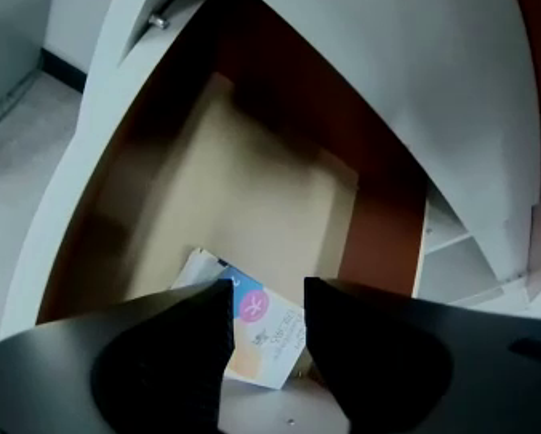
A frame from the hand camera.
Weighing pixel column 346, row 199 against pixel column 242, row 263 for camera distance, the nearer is pixel column 242, row 263.
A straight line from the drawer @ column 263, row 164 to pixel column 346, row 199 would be 13cm long.
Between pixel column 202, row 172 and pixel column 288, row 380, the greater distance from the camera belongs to pixel column 288, row 380.
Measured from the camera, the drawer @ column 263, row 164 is 23cm away.
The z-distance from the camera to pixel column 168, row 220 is 18cm.
